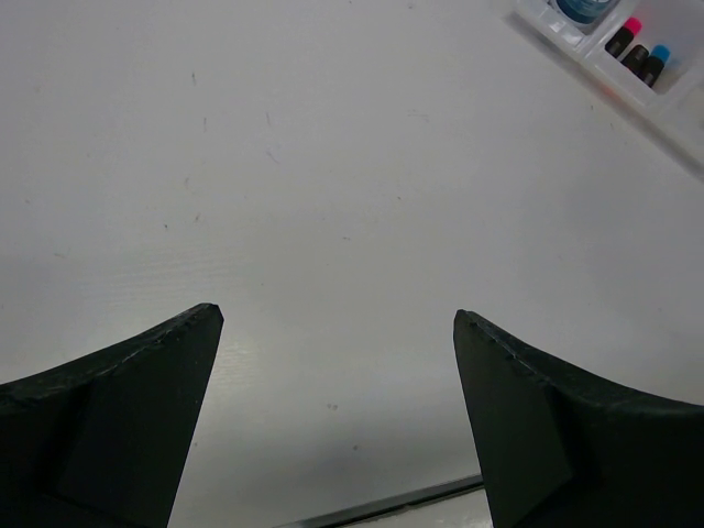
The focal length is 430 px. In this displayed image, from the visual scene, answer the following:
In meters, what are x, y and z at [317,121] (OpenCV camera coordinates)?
(-0.037, -0.157, 0.461)

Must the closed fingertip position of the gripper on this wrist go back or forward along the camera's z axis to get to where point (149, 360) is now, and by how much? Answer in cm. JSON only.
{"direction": "back", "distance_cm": 5.0}

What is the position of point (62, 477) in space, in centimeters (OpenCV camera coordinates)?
(-4.8, 3.5, 7.1)

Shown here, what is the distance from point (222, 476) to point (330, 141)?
1.090 ft

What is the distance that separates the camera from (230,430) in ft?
1.157

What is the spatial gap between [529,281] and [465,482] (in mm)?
216

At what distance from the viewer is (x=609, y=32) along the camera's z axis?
538mm

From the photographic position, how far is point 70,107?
0.400m

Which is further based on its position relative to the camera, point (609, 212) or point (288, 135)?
point (609, 212)

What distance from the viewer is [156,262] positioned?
1.239 feet

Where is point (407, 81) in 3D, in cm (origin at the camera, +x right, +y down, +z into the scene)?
(6.6, -22.0, 50.9)

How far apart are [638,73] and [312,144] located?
1.644 feet

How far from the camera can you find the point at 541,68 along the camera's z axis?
573 millimetres

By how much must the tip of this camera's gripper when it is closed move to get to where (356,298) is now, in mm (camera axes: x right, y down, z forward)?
(11, 12, 264)

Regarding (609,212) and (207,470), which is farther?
(609,212)

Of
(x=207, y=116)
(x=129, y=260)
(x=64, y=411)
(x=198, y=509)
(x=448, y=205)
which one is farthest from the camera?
(x=448, y=205)

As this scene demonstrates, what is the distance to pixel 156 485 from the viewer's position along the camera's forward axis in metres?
0.104

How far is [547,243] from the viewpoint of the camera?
19.26 inches

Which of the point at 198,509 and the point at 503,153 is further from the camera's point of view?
the point at 503,153

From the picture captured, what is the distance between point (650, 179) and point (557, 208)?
0.545 ft

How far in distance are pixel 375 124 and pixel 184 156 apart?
205mm

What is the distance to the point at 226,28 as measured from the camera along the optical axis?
1.539ft

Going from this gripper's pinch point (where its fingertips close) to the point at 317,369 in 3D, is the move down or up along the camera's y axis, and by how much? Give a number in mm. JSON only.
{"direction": "down", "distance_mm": 73}

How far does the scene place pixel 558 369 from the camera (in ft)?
0.300

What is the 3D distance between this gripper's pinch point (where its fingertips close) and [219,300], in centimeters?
25.7

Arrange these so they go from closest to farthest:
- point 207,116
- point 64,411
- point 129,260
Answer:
point 64,411 → point 129,260 → point 207,116

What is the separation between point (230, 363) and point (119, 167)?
8.16 inches
